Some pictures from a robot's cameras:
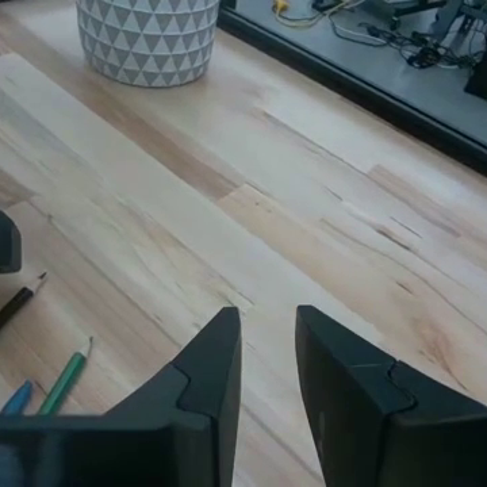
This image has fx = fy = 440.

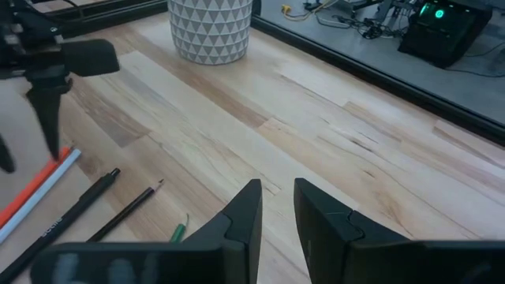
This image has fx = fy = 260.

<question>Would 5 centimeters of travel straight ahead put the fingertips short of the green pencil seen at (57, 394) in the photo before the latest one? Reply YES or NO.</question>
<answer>YES.</answer>
